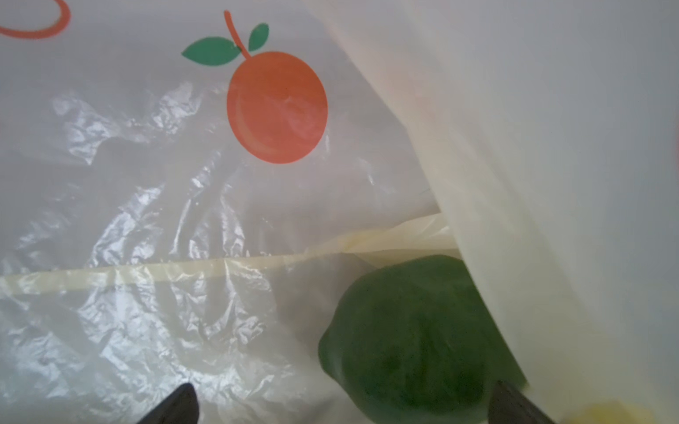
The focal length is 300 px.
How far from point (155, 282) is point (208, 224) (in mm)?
38

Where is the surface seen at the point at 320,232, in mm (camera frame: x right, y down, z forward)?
(-10, 11, 162)

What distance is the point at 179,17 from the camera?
0.591 feet

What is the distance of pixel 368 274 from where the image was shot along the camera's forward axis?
154mm

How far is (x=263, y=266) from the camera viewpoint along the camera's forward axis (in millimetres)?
159

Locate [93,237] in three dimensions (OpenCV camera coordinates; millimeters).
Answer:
(-129, 13, 157)

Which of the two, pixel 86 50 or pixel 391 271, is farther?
pixel 86 50

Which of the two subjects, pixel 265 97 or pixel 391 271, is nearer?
pixel 391 271

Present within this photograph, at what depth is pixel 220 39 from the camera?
179 mm

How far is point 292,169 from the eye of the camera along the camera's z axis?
167 mm

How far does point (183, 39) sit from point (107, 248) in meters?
0.12

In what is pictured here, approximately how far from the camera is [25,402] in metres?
0.14

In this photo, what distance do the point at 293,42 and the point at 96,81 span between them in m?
0.11

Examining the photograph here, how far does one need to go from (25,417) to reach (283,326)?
0.428ft

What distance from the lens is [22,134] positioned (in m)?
0.17

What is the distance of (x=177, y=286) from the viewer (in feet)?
0.51
